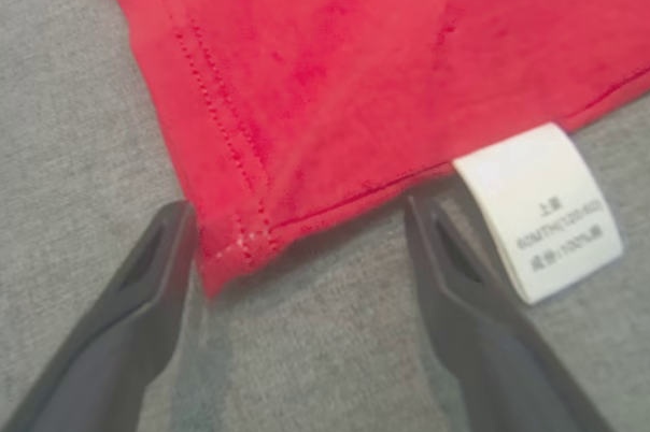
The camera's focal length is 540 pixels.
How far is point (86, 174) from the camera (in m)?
0.13
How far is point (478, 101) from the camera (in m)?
0.12
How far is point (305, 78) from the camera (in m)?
0.13
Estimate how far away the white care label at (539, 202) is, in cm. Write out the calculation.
Real span ≈ 3.1 cm
Edge pixels: (509, 139), (577, 280)
Span in pixels = √((577 − 509)² + (280 − 139)²) = 157 px
Depth = focal length × real span ÷ span in pixels = 540 × 3.1 ÷ 157 = 10.7 cm
